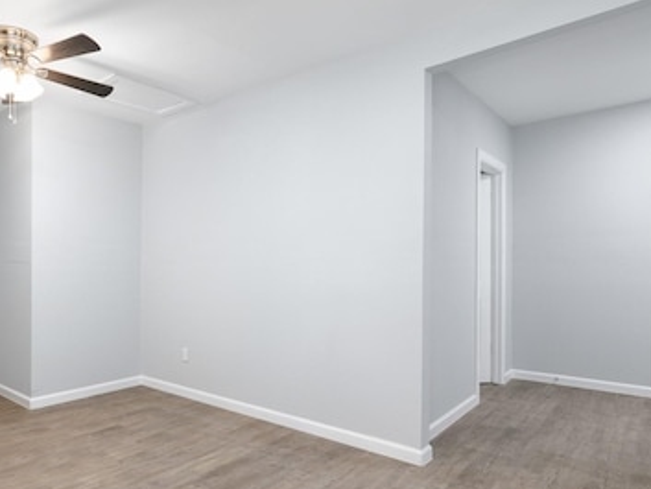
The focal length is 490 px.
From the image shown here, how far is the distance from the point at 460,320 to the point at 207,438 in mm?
2206

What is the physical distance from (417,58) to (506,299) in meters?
3.24

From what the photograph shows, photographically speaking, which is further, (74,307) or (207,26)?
(74,307)

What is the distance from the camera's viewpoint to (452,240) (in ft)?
13.4

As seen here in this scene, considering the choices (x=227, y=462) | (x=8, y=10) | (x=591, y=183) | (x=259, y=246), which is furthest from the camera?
(x=591, y=183)

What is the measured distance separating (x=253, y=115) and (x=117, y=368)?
9.14 feet

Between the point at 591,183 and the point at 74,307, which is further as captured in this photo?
the point at 591,183

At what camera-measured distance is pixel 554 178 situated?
567cm

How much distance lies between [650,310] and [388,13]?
3.91 metres

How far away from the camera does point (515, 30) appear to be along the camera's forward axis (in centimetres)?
301

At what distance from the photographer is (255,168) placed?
4058 millimetres

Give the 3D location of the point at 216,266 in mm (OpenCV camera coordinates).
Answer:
(-1005, 201, 4282)

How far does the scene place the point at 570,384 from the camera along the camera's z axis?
5.52m

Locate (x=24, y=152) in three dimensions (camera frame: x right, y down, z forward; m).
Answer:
(-2.70, -0.84, 3.93)

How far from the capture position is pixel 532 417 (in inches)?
172

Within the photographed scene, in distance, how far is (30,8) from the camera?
8.22 feet

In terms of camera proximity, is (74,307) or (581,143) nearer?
(74,307)

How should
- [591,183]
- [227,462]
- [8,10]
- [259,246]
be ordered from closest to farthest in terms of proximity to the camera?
[8,10]
[227,462]
[259,246]
[591,183]

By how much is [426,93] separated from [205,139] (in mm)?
2030

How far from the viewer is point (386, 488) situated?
2.85m

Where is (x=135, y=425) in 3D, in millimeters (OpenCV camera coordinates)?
(-1495, 1423, 3548)

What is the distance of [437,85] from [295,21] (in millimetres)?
1208

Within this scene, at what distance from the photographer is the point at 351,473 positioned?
301cm
